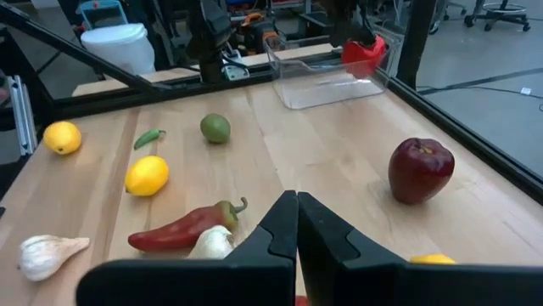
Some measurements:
Suppose the apple at (x=421, y=164) got nudged directly away from the red pepper at (x=176, y=236). Would it move to the right or left in the image? Format: JSON
Answer: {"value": "right"}
Does nudging the red pepper at (x=176, y=236) on its right side, as the camera sees it, move it farther or closer, relative to the apple at (x=421, y=164)? Format: JSON
Answer: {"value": "farther"}
With a dark bar growing down from the image's top, would the yellow lemon at (x=146, y=178) stay uncovered longer than the green lime at (x=214, y=123)? Format: JSON
Answer: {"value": "yes"}
